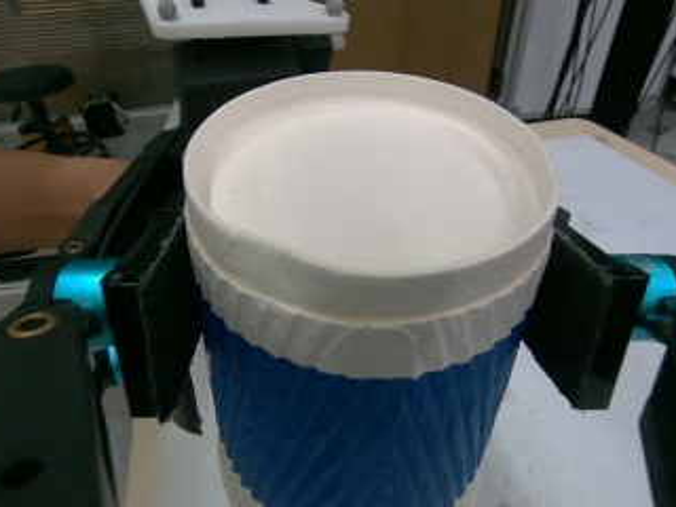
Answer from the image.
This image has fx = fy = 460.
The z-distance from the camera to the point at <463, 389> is 77 millimeters.
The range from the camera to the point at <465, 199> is 79 millimeters.
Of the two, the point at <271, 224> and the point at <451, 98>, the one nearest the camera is the point at <271, 224>.
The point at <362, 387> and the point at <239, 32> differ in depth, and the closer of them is the point at <362, 387>.
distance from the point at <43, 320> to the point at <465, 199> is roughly 70 millimeters
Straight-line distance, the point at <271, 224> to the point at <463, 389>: 41 millimeters.
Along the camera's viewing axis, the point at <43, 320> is 67 millimeters out.
